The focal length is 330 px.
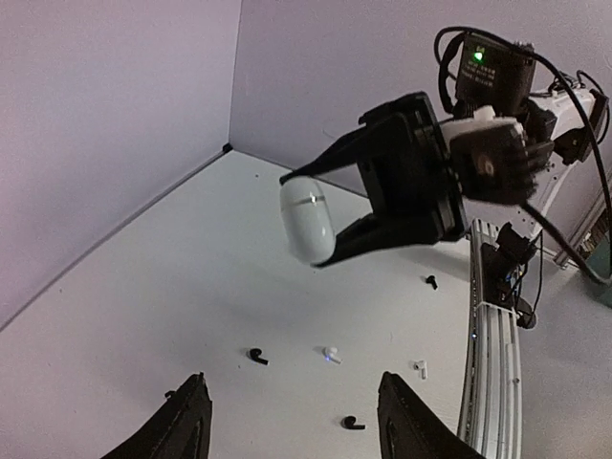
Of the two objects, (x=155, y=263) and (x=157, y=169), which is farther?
(x=157, y=169)

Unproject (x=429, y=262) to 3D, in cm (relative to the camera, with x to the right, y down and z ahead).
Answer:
(29.2, 8.5, 67.3)

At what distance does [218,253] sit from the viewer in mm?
599

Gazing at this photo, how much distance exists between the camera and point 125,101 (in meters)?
0.518

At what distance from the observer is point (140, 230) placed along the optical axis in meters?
0.610

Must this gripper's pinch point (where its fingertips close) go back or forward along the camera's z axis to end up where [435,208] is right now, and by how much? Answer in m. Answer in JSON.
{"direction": "forward", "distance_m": 0.091}

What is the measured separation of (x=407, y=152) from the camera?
0.181 meters

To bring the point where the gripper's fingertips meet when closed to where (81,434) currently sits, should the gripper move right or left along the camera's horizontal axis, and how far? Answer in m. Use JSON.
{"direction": "left", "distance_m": 0.280}

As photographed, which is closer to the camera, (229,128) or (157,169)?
(157,169)

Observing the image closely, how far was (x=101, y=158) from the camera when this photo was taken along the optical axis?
519 millimetres

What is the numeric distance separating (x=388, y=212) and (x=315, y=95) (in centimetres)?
64.6

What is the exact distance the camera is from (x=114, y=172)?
1.853 ft

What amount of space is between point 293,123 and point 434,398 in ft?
2.363

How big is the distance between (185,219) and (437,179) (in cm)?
57.7

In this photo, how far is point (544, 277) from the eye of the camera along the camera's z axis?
0.673 metres

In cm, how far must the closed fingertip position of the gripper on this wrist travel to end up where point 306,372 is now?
38.4

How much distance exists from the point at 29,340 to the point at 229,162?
0.655 meters

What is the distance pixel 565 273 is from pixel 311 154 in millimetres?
819

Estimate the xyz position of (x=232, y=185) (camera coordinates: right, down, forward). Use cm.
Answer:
(-15.7, -9.5, 78.5)

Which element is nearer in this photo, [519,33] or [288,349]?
[288,349]

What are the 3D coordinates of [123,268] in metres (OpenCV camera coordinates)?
(-0.314, 0.080, 0.530)

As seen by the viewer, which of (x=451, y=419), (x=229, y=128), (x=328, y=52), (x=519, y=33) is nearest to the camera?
(x=451, y=419)

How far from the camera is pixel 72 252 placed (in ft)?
1.707

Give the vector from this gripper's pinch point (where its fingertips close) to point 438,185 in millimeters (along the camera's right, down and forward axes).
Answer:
(85, -75, 89)

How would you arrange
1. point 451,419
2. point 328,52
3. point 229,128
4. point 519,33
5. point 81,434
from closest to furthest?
point 81,434 < point 451,419 < point 519,33 < point 328,52 < point 229,128

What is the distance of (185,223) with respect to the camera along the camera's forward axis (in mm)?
651

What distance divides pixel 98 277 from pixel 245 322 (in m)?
0.278
